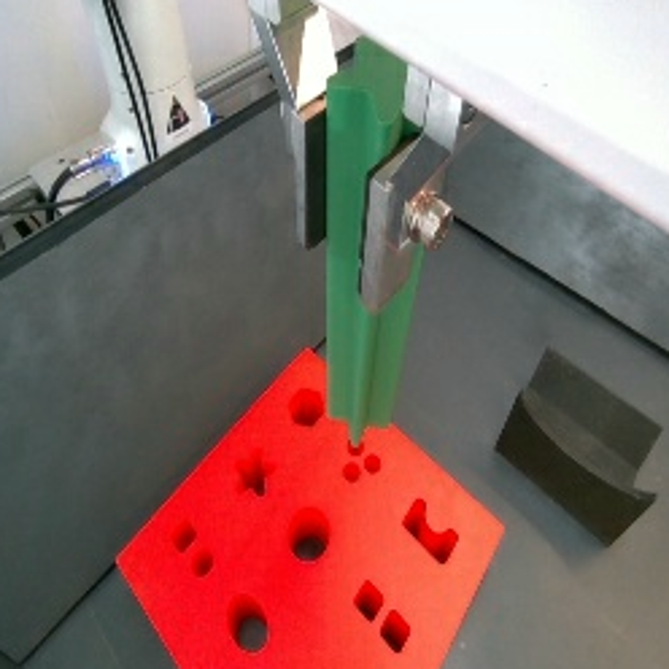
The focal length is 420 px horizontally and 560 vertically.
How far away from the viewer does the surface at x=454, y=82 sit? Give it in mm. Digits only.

80

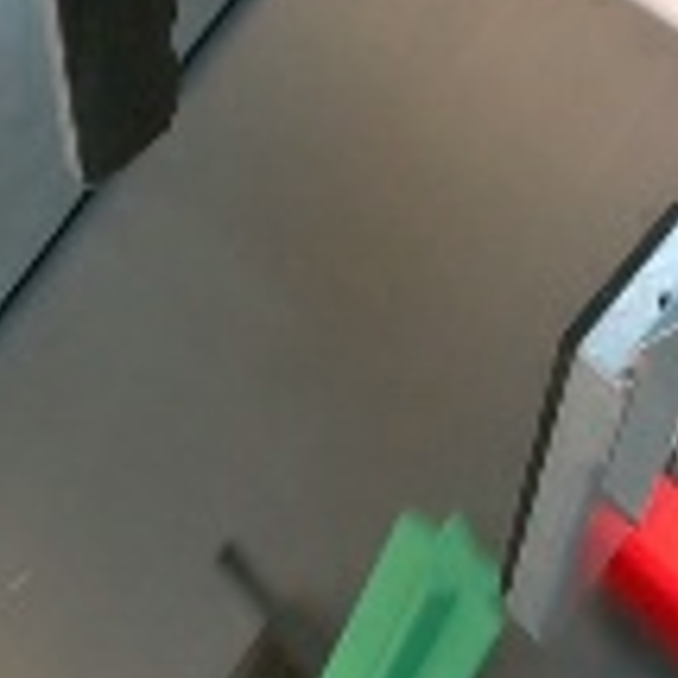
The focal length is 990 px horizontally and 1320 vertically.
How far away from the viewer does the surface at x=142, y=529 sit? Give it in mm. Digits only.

392

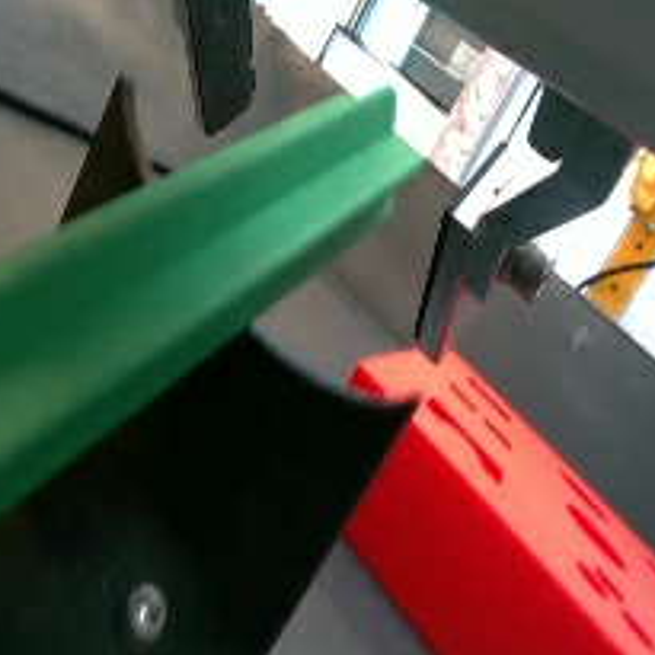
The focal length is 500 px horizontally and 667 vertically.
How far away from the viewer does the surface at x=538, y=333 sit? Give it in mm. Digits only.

511

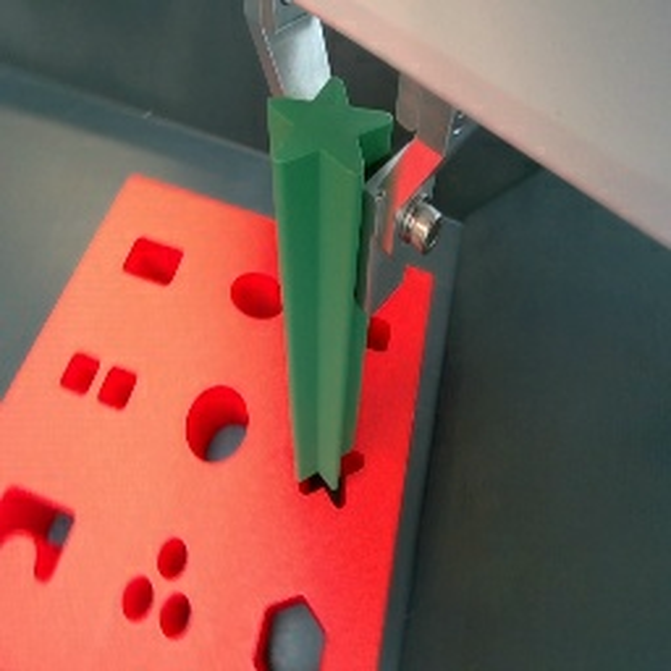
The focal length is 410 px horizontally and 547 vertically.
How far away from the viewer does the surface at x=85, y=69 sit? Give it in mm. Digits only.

391

